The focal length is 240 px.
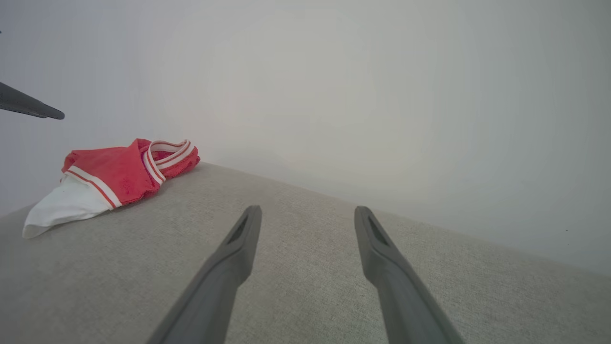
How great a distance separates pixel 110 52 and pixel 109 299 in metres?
0.847

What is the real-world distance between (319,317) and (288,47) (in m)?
0.442

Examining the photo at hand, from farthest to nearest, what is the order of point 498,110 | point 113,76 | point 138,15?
point 113,76, point 138,15, point 498,110

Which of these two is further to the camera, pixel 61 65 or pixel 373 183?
pixel 61 65

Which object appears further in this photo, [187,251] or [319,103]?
[319,103]

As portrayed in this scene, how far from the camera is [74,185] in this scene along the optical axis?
0.334m

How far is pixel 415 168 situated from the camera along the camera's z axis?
0.424m

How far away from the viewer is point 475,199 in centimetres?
39.5

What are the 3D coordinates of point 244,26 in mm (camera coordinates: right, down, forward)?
(-123, -294, 474)

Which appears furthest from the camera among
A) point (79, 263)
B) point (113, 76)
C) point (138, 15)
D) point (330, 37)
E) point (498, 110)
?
point (113, 76)

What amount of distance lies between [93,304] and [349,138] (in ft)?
1.381

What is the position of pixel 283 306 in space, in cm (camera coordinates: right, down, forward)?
(-1.7, 10.9, 18.8)

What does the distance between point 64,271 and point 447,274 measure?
0.381m

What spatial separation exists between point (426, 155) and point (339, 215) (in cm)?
21.0

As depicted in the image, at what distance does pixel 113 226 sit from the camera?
0.959 ft

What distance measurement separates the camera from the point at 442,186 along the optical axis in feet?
1.354

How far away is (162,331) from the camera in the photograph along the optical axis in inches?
2.13

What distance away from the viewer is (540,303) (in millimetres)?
186

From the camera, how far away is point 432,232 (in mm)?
279

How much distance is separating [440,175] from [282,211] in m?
0.286

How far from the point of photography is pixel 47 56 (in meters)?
0.649

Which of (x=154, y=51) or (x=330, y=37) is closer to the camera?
(x=330, y=37)

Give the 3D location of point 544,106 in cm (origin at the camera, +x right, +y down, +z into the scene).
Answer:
(32.2, -8.7, 30.2)
